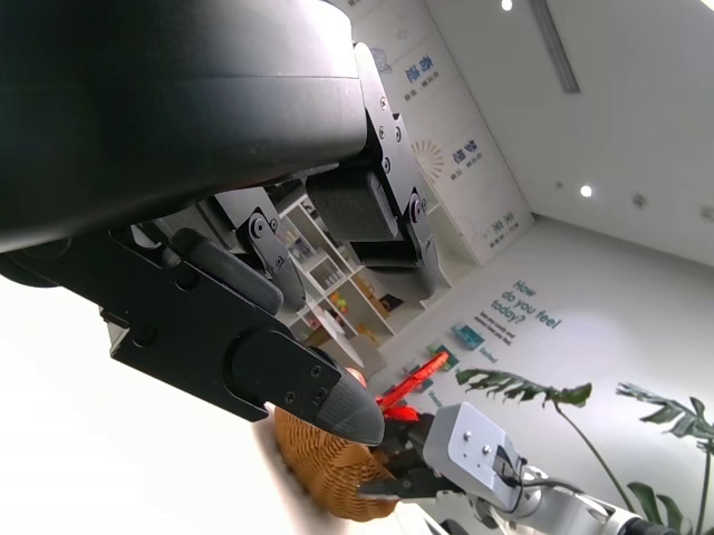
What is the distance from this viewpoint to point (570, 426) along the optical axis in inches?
105.44

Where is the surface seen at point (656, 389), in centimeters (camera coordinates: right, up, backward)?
(170.9, -71.2, -254.9)

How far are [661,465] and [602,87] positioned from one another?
83.66 inches

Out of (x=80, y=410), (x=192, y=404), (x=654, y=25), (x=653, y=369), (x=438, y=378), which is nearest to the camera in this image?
(x=80, y=410)

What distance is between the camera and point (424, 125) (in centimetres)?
378.7

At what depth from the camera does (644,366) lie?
268.2cm

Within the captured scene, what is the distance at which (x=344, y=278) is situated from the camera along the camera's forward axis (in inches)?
165.00

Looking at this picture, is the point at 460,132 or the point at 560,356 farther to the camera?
the point at 460,132

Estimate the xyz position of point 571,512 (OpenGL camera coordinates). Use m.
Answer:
(0.166, -0.195, -0.349)

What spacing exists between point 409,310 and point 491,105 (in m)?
1.999

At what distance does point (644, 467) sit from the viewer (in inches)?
91.46

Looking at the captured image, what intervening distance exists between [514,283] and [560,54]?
184.4cm

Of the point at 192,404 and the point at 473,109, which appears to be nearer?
the point at 192,404

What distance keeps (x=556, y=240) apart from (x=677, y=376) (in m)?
1.618

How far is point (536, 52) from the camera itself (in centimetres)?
284.6

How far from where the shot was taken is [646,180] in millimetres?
2798

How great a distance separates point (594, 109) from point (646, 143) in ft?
1.239

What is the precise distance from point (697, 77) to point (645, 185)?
2.841ft

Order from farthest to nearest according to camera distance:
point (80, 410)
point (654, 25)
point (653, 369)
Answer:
point (653, 369) > point (654, 25) > point (80, 410)

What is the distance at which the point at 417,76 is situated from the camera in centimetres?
366.6

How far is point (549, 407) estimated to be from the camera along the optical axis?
2.838 metres

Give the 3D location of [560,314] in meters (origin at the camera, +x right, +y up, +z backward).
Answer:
(1.481, -0.356, -3.304)

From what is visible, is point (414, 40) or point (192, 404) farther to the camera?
point (414, 40)
